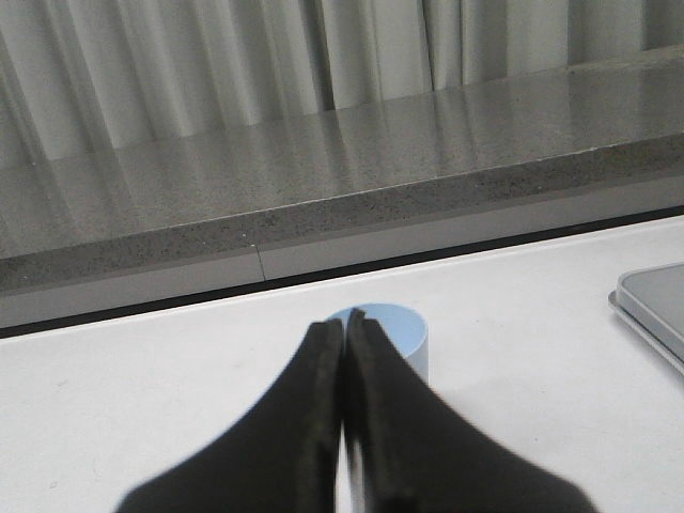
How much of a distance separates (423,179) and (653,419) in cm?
30.7

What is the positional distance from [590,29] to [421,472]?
130.6 centimetres

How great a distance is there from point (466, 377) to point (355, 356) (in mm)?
327

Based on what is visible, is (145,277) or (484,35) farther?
(484,35)

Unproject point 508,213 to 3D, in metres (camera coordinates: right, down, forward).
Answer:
(0.184, -0.022, 0.586)

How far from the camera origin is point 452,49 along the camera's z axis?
110.9cm

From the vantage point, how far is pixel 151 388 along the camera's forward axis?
1.528 feet

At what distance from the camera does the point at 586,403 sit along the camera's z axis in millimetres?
360

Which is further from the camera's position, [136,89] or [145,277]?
[136,89]

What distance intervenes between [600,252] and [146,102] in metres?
0.97

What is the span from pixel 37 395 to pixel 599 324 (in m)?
0.50

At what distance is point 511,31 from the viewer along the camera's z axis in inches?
45.23

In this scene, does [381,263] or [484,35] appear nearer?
[381,263]

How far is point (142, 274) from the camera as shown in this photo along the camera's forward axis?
0.59 meters

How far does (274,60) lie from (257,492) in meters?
1.16

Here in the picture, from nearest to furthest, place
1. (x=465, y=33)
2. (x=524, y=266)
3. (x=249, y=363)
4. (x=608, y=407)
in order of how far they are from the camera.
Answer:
(x=608, y=407) < (x=249, y=363) < (x=524, y=266) < (x=465, y=33)

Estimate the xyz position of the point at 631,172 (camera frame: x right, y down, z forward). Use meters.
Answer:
(0.307, -0.064, 0.563)

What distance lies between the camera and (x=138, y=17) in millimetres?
1074

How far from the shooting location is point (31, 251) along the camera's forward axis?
0.57 metres

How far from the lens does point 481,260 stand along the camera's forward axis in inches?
22.66

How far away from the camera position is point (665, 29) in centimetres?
113.5

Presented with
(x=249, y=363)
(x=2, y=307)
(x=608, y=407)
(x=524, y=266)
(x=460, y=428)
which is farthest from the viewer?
(x=2, y=307)

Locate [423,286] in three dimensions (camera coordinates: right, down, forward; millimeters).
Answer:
(84, 56, 544)
